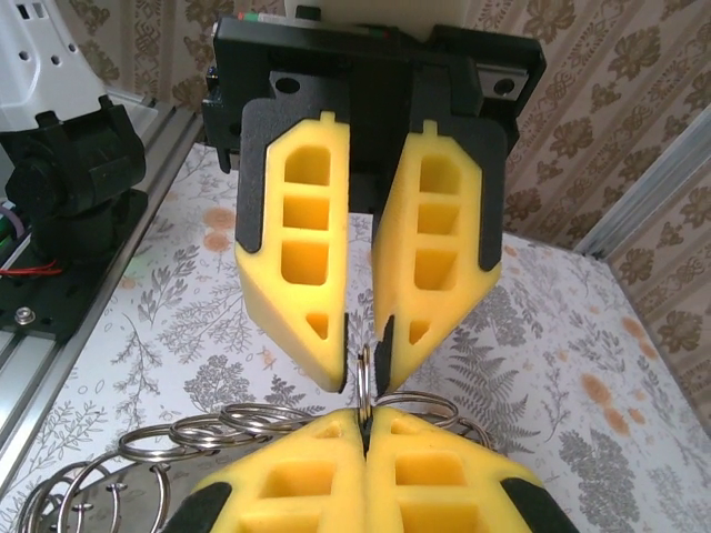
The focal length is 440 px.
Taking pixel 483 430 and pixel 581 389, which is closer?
pixel 483 430

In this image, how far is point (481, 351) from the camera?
1.658 feet

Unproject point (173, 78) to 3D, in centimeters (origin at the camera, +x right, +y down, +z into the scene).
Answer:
(-26.5, -26.9, 61.5)

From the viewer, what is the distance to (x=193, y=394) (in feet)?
1.174

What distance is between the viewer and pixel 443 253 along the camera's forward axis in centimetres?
10.7

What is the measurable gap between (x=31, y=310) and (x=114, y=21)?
1.375ft

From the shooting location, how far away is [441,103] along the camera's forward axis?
0.114m

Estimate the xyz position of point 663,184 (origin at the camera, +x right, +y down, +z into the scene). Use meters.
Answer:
(0.507, -0.135, 0.713)

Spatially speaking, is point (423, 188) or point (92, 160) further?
point (92, 160)

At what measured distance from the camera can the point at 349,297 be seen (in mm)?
495

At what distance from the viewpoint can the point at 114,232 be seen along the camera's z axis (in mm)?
415

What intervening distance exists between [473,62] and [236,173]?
50.1 centimetres

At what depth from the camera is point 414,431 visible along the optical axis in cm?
7.9

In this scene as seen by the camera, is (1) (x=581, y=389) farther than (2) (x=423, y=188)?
Yes

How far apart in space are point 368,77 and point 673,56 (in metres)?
0.688

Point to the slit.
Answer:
[362,361]

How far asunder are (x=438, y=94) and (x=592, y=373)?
542mm

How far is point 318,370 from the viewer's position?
10.0 centimetres
